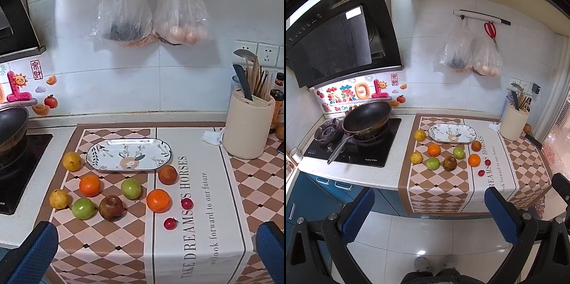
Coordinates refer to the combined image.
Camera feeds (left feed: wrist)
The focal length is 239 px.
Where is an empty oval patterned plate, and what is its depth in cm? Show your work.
Position in the image: (128, 154)
Edges: (86, 156), (172, 155)
Apparent size = √((172 − 86)² + (156 − 155)²) = 86 px
Physical size ≈ 29.2 cm
Distance = focal length × physical size / apparent size = 239 × 29.2 / 86 = 81.1 cm
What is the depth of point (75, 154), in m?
0.751
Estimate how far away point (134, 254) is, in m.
0.542
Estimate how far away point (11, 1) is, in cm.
50.6
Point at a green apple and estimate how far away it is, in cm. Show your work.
Position in the image: (83, 208)
Edges: (75, 200), (92, 217)
Apparent size = √((92 − 75)² + (217 − 200)²) = 24 px
Physical size ≈ 6.4 cm
Distance = focal length × physical size / apparent size = 239 × 6.4 / 24 = 63.7 cm
